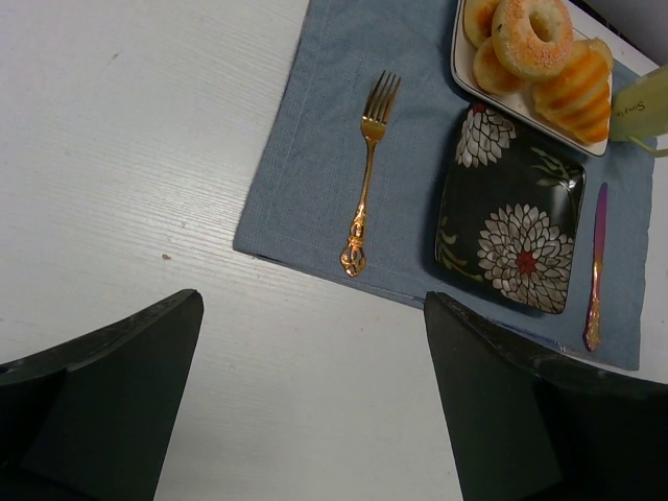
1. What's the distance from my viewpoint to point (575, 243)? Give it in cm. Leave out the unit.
51.4
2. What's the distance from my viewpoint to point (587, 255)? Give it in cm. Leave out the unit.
52.0
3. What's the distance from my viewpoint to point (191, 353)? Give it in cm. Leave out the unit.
14.2
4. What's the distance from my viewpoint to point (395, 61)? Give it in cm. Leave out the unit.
42.3
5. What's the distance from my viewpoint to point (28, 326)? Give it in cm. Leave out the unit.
28.9
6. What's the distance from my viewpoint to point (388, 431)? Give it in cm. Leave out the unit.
39.0
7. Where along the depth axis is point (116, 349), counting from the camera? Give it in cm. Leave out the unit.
9.1
